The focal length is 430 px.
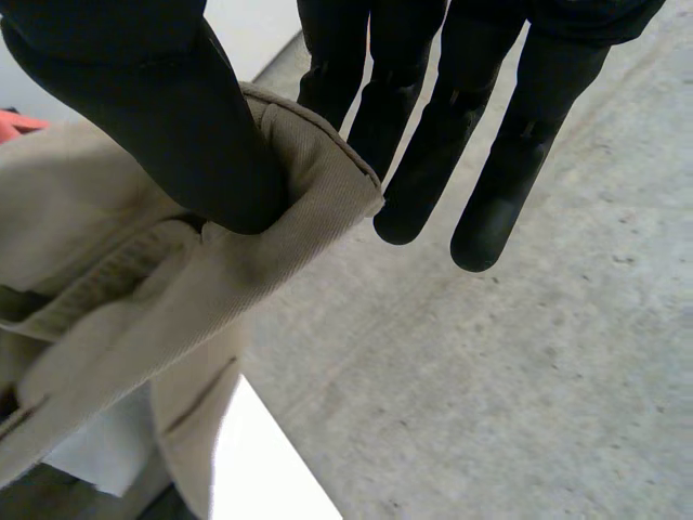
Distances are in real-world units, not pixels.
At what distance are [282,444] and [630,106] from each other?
0.762 meters

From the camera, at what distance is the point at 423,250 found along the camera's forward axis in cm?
70.8

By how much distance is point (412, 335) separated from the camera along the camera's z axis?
68.5 centimetres

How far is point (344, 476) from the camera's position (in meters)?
0.669

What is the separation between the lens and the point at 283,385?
0.740 meters

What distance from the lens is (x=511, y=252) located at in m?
0.661

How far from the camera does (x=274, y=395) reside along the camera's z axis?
740mm

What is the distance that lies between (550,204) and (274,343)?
20.22 inches

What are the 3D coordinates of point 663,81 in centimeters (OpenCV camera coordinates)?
(48.7, -26.6, 64.2)

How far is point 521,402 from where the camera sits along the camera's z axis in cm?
61.0

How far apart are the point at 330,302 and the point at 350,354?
9.5cm

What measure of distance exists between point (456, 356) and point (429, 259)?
16.0 centimetres

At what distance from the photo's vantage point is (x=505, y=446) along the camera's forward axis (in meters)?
0.604

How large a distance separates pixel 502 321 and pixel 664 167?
1.060ft

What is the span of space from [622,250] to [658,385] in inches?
7.34

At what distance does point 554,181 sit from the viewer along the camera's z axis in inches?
26.09

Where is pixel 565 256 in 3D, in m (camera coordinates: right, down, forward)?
(0.333, 0.000, 0.634)

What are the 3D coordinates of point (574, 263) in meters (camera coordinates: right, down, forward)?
(0.343, 0.011, 0.628)
